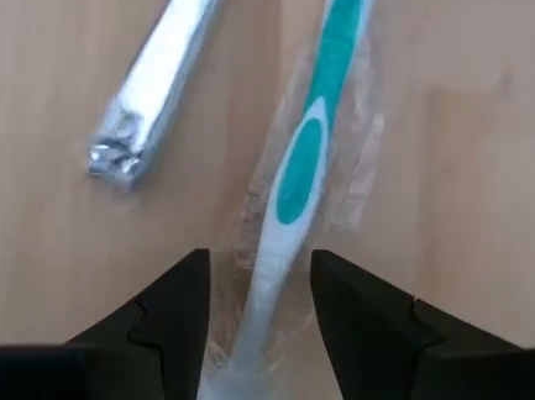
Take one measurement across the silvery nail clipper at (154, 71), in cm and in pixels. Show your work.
Physical size ≈ 1.5 cm
Opposite edges: (134, 62), (183, 85)
Apparent size = sqrt((183 - 134)^2 + (85 - 62)^2) = 54 px
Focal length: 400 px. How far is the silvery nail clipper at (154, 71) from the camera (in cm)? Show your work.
Distance from the camera = focal length * physical size / apparent size = 400 * 1.5 / 54 = 11.1 cm
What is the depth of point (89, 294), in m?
0.12
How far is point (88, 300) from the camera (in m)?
0.12
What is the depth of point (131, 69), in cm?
11.2
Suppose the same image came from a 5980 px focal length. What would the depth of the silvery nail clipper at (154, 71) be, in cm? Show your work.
Distance from the camera = focal length * physical size / apparent size = 5980 * 1.5 / 54 = 166.1 cm
